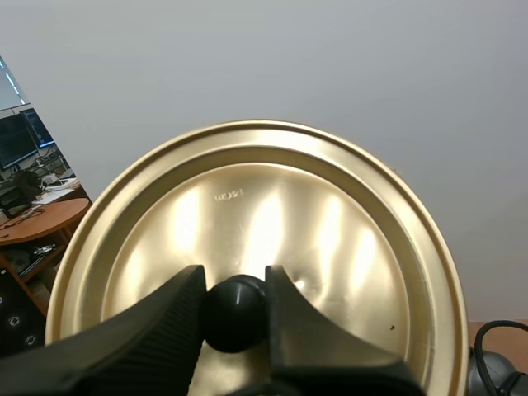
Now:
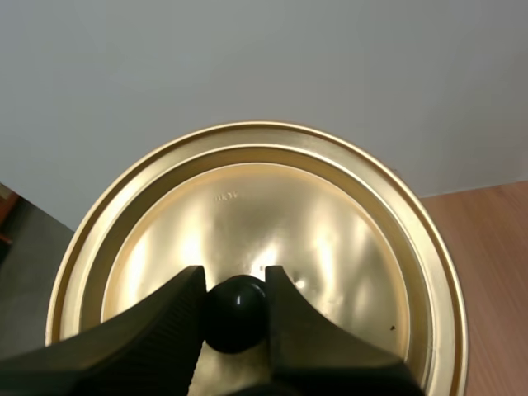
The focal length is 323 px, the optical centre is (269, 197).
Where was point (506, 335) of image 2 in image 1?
out of view
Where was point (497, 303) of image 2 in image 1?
out of view
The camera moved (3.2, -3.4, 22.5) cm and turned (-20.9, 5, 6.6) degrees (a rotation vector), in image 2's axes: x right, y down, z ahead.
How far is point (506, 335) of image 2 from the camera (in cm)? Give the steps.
In image 1: out of view, so can't triangulate
Estimated depth ≈ 35.0 cm
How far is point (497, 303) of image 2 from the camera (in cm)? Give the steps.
In image 1: out of view, so can't triangulate
Estimated depth ≈ 37.1 cm
